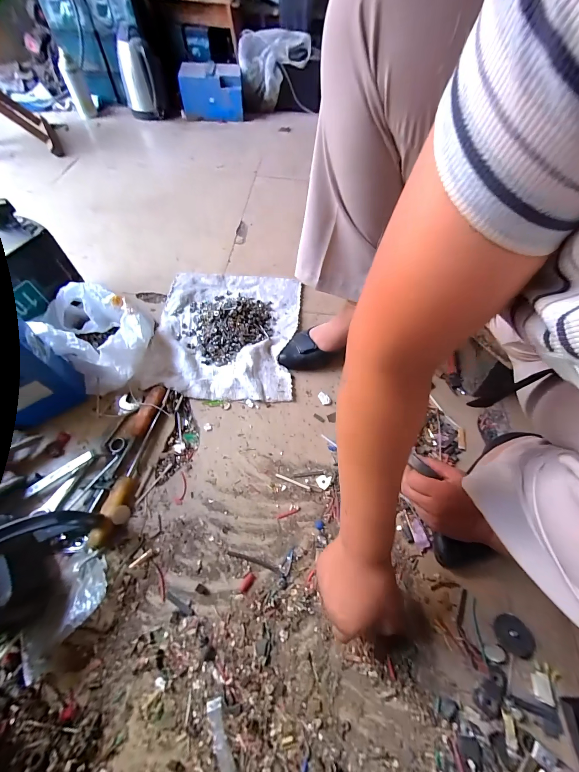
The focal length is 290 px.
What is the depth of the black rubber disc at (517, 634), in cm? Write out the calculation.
Opposite edges: (495, 616), (532, 656)
Actual size ≈ 7.0 cm
Size in pixels = sqrt((532 - 495)^2 + (656 - 616)^2) = 54 px
Depth = focal length * actual size / size in pixels = 290 * 7.0 / 54 = 37.6 cm
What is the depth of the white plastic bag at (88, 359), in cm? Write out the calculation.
Opposite edges: (59, 291), (137, 370)
Actual size ≈ 20.7 cm
Size in pixels = sqrt((137 - 59)^2 + (370 - 291)^2) = 111 px
Depth = focal length * actual size / size in pixels = 290 * 20.7 / 111 = 54.1 cm
